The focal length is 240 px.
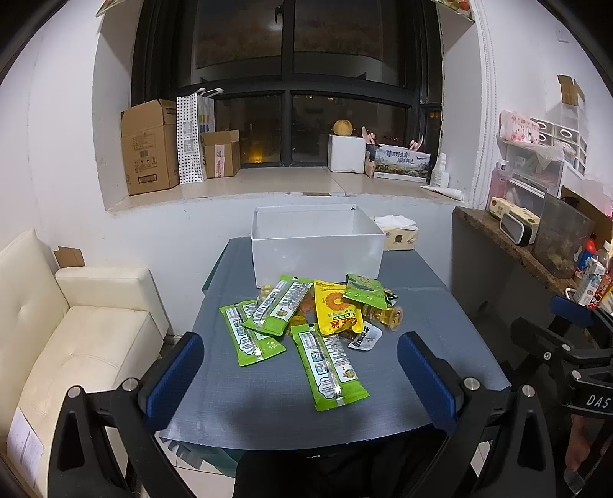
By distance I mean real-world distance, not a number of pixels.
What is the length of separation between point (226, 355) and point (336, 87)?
124.2 centimetres

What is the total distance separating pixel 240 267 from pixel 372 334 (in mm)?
357

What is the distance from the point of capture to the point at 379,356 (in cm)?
36.0

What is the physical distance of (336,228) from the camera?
0.682 metres

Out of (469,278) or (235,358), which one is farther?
(469,278)

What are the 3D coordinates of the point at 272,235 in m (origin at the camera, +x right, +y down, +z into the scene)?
(-0.083, -0.085, 0.664)

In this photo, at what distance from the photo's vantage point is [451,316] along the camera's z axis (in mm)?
431

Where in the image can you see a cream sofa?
(77, 337)

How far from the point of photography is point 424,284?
1.735ft

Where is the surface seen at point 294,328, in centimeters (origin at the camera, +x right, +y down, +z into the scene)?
(-1.2, 10.4, 38.0)

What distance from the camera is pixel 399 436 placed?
0.827 feet

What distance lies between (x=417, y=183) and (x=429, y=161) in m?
0.141

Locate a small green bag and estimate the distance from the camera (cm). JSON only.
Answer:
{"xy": [364, 290], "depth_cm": 41.3}

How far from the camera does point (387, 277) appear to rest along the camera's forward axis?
1.822ft

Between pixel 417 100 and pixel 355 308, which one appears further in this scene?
pixel 417 100

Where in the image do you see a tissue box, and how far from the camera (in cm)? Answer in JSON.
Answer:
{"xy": [399, 233], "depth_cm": 63.8}

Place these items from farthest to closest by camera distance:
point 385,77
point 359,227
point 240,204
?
point 385,77
point 240,204
point 359,227

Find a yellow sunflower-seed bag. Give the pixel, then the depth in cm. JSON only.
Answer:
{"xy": [337, 308], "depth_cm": 39.9}

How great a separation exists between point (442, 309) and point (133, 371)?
94.6 cm

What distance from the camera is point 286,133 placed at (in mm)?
1072

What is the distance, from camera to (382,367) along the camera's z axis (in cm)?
34.1

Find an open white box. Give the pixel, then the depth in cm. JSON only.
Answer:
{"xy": [318, 254], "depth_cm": 48.6}

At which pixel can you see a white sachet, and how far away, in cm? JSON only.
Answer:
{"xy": [366, 337], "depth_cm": 39.2}
